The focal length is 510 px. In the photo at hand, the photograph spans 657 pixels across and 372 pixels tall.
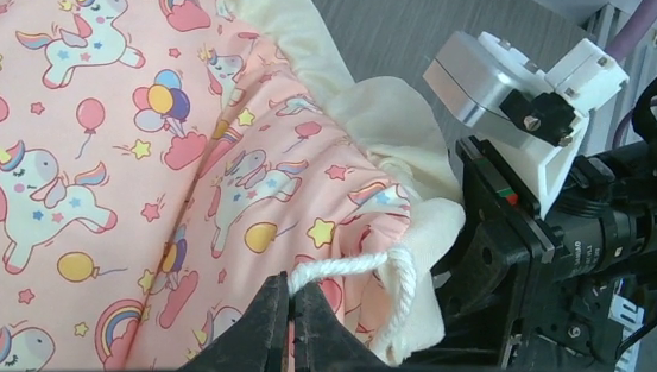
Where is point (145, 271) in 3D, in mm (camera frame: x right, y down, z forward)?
(-87, 41, 238)

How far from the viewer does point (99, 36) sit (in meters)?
0.268

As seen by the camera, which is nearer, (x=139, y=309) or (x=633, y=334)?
(x=139, y=309)

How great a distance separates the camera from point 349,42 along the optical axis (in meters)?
0.528

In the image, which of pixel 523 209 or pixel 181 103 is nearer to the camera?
pixel 523 209

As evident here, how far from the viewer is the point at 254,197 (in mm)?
210

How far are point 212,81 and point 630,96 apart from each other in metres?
0.522

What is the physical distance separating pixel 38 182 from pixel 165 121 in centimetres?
6.8

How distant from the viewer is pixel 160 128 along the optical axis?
0.854 feet

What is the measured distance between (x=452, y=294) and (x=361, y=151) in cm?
8.0

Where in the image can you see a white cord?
[364,265]

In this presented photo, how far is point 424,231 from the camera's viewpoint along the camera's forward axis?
0.646ft

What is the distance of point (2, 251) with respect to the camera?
0.209m

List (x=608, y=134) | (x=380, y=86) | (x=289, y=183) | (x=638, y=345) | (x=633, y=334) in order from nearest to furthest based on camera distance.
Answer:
(x=289, y=183), (x=380, y=86), (x=633, y=334), (x=638, y=345), (x=608, y=134)

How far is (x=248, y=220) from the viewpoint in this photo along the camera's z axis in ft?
0.668

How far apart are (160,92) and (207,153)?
0.130 feet

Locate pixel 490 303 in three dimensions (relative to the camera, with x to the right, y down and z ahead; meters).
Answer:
(0.075, 0.055, 0.242)

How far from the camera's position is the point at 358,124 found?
0.897 feet
